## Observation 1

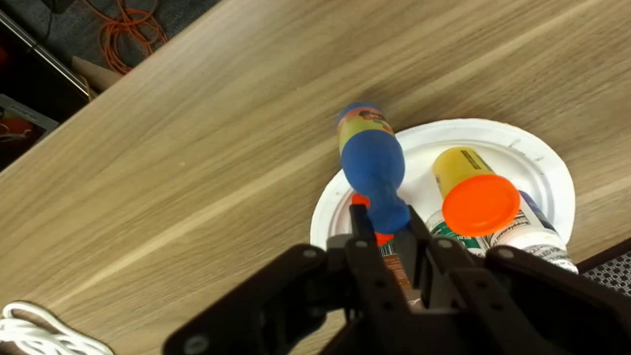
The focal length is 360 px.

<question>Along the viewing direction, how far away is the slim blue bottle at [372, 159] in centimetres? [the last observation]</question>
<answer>around 17.7 cm</answer>
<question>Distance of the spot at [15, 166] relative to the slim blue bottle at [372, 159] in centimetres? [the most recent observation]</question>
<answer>around 30.1 cm</answer>
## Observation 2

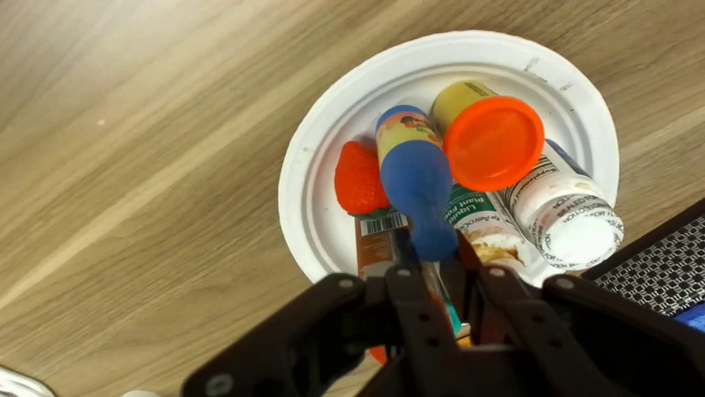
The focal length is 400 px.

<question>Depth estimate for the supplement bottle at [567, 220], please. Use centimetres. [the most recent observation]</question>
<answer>around 19.7 cm</answer>
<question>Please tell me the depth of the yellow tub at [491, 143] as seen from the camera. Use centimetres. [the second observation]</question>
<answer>around 20.6 cm</answer>
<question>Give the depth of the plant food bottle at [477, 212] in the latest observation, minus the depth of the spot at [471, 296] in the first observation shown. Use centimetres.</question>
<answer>13.6 cm</answer>
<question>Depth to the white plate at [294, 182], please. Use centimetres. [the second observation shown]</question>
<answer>around 25.3 cm</answer>
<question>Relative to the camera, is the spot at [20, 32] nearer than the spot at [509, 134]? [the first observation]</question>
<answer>no</answer>
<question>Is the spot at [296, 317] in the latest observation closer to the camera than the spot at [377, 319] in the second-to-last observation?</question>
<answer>no</answer>
